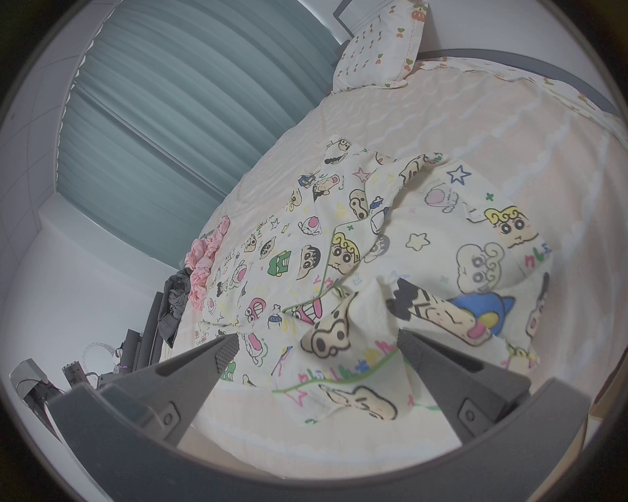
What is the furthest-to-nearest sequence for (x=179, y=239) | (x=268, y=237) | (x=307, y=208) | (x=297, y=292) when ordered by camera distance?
1. (x=179, y=239)
2. (x=268, y=237)
3. (x=307, y=208)
4. (x=297, y=292)

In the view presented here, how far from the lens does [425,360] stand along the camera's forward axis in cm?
6.1

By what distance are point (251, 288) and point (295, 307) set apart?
126mm

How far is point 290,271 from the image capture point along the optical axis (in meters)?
0.248

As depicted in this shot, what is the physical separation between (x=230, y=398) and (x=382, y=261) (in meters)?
0.308

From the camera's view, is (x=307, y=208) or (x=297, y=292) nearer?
(x=297, y=292)

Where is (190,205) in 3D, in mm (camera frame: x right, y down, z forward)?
(-1319, -490, 1528)

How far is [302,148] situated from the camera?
0.549m

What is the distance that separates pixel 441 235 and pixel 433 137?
6.50 inches

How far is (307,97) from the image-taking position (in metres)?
1.071

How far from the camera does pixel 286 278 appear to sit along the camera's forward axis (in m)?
0.252

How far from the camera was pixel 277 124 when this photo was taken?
46.11 inches

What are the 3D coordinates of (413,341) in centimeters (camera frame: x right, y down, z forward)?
(5.1, 4.6, 7.3)

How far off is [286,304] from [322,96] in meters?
1.627

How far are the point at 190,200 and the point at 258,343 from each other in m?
1.883

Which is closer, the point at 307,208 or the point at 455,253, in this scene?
the point at 455,253

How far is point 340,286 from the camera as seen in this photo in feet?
0.593

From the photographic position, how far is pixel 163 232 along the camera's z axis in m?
1.682

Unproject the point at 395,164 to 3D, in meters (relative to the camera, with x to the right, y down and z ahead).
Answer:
(0.102, -0.107, 0.184)

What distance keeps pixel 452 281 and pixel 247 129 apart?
160.4cm

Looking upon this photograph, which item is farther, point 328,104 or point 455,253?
point 328,104

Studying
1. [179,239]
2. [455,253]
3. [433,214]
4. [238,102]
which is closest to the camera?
[455,253]

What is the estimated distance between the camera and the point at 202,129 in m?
1.058
